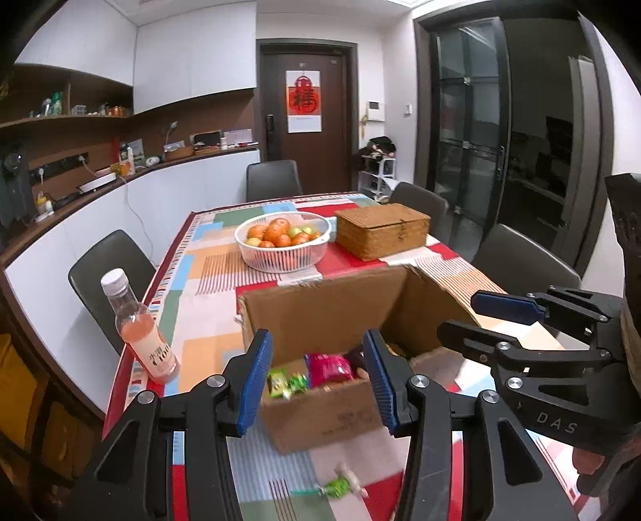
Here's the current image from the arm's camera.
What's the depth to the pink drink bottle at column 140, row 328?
Approx. 10.6 in.
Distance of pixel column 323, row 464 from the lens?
Approx. 9.0 in.
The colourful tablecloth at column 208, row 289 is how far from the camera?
Approx. 21.1 in.
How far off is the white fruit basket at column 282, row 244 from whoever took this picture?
Approx. 22.5 in.
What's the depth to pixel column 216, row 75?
Approx. 50.4 in.
